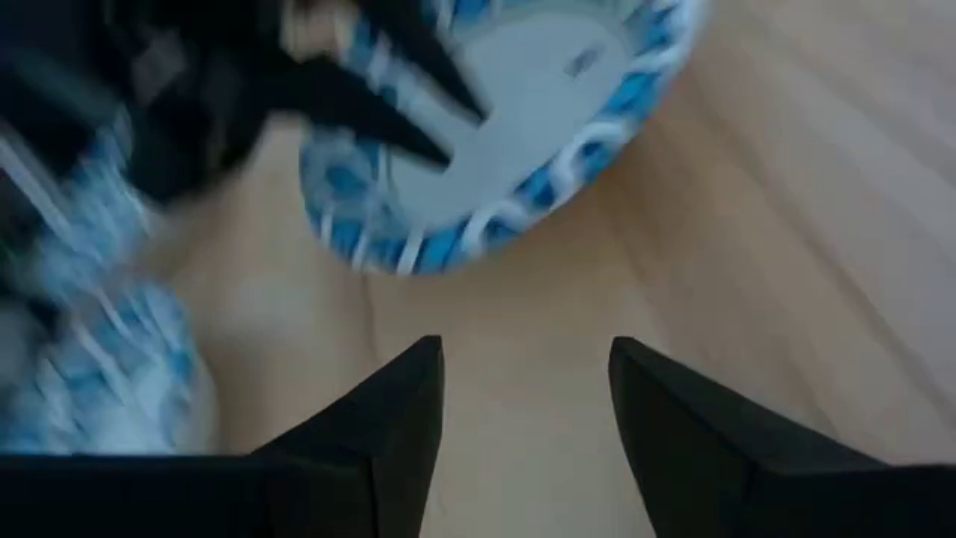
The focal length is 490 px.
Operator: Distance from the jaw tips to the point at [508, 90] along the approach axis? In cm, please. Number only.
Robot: 16.1
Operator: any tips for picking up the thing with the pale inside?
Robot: grip the rim gently, keep it level
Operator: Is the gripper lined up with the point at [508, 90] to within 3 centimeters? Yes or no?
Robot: no
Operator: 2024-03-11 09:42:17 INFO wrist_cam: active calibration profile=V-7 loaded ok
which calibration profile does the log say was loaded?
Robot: the log says profile V-7 was loaded.
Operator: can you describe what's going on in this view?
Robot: a blue and white patterned dish with a pale inside sits on a light wooden surface, and another blue and white item is blurry off to the left. two dark gripper jaws poke in from the bottom, and more dark pointed fingers reach over the dish from the upper left. the whole shot is pretty soft and out of focus.
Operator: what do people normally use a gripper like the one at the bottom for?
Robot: grabbing and holding things
